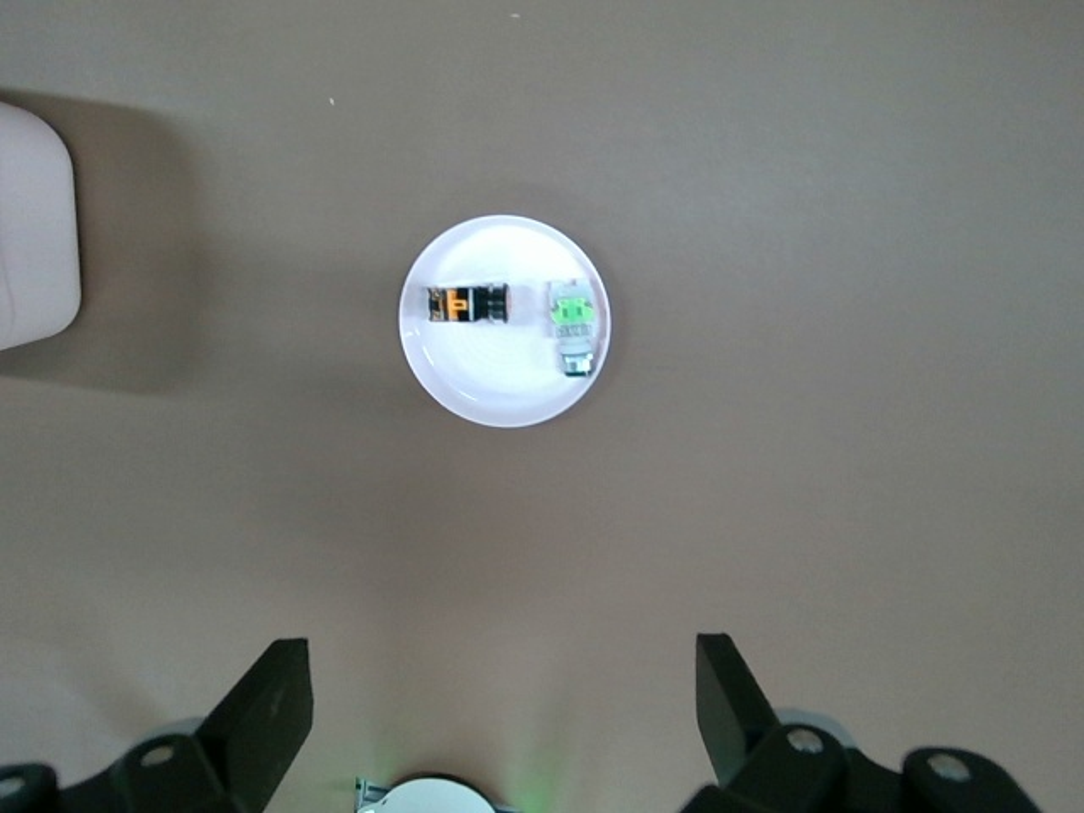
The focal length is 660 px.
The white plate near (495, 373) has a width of 0.18 meters.
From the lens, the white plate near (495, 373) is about 0.59 meters away.
